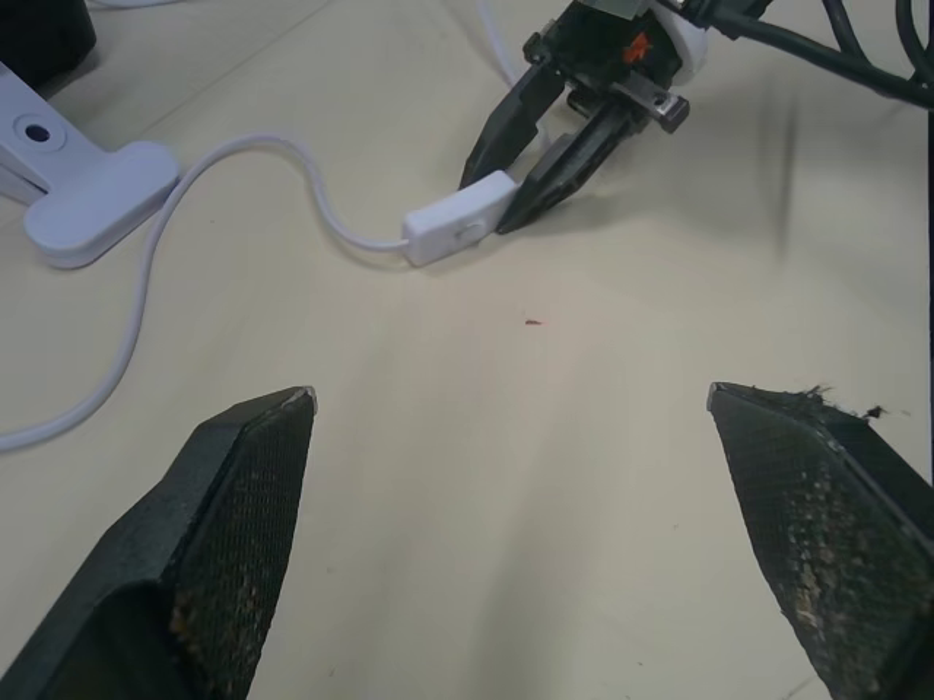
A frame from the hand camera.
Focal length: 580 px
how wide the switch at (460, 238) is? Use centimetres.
2.4 centimetres.
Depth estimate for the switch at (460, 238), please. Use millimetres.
262 millimetres.
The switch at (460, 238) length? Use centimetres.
5.5 centimetres.
